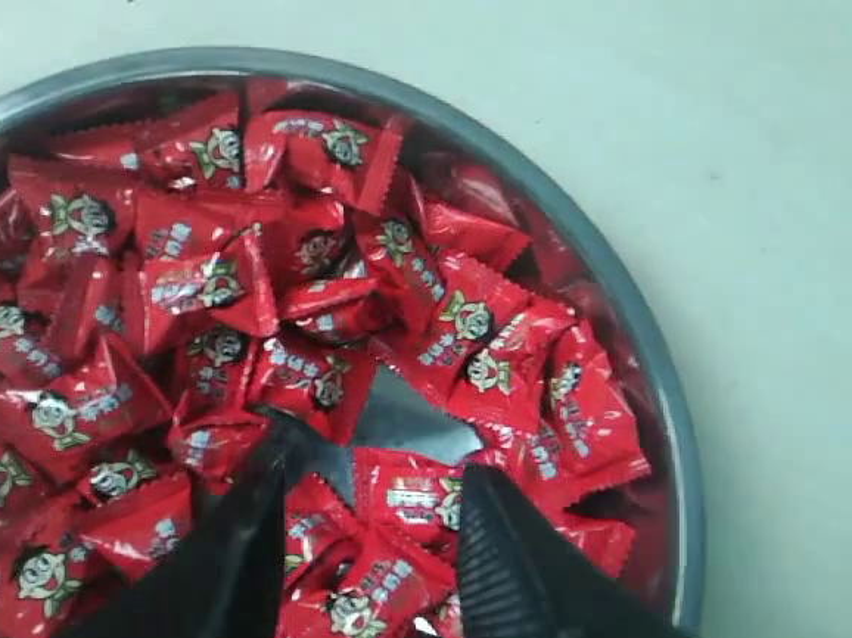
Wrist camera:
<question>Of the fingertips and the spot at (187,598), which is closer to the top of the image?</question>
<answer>the fingertips</answer>
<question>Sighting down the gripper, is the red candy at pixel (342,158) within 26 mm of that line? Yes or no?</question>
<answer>no</answer>
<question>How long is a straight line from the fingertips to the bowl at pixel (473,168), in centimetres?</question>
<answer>11.6 cm</answer>
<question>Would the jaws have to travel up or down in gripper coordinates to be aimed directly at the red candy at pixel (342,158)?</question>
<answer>up</answer>
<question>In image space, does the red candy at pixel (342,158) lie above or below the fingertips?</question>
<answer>above</answer>
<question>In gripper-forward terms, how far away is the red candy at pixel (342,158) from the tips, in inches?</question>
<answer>3.6 in</answer>
